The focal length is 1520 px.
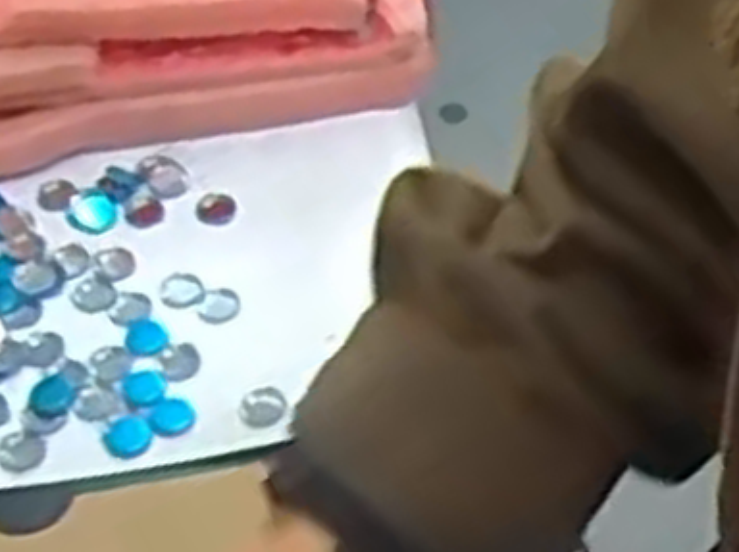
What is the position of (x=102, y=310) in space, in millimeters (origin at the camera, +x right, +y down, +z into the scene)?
(-121, 15, 695)

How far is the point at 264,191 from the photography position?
0.75 metres

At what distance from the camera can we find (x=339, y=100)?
77.2 centimetres

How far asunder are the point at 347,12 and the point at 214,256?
0.448 ft

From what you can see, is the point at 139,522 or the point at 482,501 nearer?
the point at 482,501

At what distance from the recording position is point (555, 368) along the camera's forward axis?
1.125 ft

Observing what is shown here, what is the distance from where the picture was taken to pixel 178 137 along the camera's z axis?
30.32 inches

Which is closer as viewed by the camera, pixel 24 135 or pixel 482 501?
pixel 482 501

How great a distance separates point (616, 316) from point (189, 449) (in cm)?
33.3

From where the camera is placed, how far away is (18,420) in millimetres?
653

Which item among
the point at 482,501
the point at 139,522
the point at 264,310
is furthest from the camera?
the point at 264,310

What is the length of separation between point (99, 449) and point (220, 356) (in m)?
0.07

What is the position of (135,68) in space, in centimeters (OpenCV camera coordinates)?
(-11.5, -10.2, 74.1)

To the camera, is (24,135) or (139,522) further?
(24,135)

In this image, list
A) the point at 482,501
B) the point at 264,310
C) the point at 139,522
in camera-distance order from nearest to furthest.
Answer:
the point at 482,501
the point at 139,522
the point at 264,310

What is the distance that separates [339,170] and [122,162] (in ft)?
0.36

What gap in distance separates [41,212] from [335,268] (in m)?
0.15

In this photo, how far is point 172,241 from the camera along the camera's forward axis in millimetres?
724

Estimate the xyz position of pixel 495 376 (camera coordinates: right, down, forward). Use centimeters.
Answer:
(2.8, 2.2, 34.3)

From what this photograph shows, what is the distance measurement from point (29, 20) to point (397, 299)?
406 mm

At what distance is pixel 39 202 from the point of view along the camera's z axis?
0.74 m

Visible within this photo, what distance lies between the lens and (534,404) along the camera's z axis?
13.51 inches

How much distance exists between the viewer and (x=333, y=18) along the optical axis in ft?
2.42
